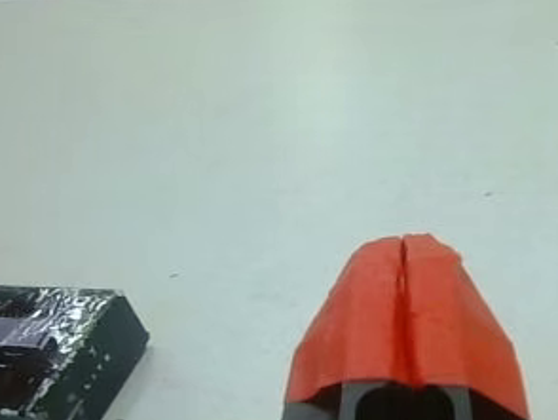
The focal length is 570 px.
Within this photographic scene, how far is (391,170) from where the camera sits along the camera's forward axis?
30.4cm

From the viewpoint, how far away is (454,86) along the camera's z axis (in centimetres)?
38.5

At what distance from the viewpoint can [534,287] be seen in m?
0.205

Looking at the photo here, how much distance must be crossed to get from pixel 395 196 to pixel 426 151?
0.050m

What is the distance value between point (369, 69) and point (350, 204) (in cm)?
18.5

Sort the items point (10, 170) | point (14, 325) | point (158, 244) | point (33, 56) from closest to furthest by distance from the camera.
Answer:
point (14, 325)
point (158, 244)
point (10, 170)
point (33, 56)

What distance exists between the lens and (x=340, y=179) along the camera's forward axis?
0.303 meters

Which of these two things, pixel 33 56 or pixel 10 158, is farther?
pixel 33 56

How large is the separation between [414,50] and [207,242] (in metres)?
0.266

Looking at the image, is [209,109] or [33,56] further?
[33,56]

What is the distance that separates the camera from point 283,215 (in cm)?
28.4

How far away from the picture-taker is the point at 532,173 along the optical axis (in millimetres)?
275

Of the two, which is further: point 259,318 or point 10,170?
point 10,170

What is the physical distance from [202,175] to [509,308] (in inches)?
7.59

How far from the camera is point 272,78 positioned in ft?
1.470

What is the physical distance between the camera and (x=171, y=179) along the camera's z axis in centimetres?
33.6

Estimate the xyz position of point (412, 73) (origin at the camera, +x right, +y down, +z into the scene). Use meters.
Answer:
(0.096, -0.098, 0.414)

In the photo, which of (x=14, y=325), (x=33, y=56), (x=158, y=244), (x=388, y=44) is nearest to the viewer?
(x=14, y=325)

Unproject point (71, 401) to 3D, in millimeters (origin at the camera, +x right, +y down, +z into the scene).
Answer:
(-64, 60, 187)

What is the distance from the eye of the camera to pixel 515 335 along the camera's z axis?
0.610 feet

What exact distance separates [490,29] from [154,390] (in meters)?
0.405

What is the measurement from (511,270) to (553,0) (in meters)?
0.404

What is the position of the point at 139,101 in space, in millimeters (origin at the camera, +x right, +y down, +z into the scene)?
(-95, -74, 447)
